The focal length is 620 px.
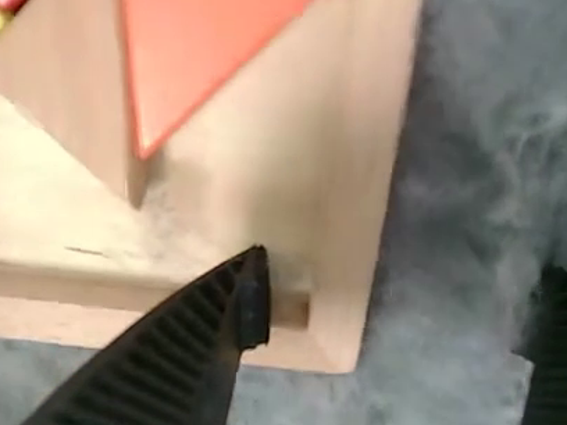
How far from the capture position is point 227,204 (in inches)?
4.72

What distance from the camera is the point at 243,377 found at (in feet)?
0.435

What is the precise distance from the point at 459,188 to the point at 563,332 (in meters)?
0.029

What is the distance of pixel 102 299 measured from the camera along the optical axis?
0.411 feet

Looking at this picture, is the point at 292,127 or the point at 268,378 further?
the point at 268,378

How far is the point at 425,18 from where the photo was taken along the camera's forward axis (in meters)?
0.099

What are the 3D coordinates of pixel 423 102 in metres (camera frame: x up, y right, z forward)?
(0.019, 0.024, 0.105)

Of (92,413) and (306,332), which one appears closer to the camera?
(92,413)

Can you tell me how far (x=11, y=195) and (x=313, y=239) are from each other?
5.8 centimetres

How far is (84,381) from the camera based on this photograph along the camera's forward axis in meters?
0.092

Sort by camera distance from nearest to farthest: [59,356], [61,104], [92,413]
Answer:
[92,413] → [61,104] → [59,356]

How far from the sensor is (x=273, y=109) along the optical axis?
4.37 inches

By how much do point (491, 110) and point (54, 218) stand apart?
83 millimetres

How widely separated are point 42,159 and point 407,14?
7.1 centimetres

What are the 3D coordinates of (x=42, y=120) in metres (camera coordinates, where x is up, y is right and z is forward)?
(0.016, -0.042, 0.110)

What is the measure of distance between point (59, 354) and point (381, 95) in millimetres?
83

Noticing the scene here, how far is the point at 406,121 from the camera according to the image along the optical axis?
0.106 metres

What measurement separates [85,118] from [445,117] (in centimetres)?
6.2

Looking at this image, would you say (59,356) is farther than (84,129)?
Yes

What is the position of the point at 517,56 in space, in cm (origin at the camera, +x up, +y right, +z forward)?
(2.6, 3.9, 10.0)

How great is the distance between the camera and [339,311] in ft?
0.398

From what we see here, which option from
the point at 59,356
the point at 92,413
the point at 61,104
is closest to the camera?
the point at 92,413

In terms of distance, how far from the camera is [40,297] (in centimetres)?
12.4
